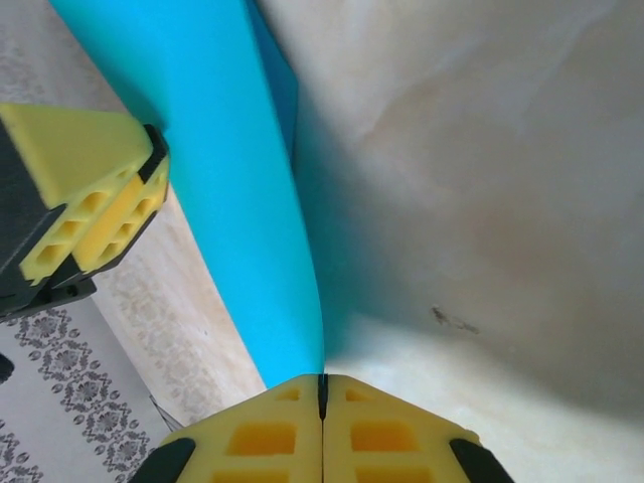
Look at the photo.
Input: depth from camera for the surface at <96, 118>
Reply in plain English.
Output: The distance from the camera to the surface at <96, 118> is 12.9 cm.
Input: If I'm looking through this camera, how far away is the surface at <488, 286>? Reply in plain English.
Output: The distance between the camera and the surface at <488, 286> comes out to 7.9 cm.
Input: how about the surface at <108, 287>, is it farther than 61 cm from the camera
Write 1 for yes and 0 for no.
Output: 0
